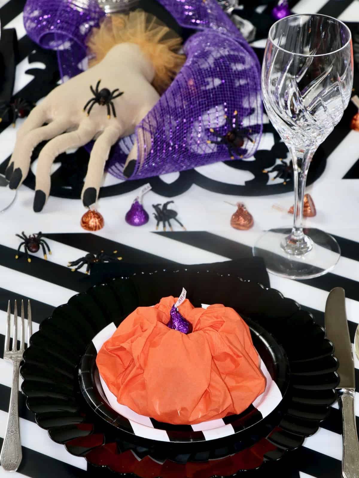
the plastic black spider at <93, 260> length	0.053 m
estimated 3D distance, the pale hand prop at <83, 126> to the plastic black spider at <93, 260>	0.188 m
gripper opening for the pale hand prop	0.115 m
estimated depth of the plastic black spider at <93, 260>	0.963 m
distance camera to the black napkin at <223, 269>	0.947 m
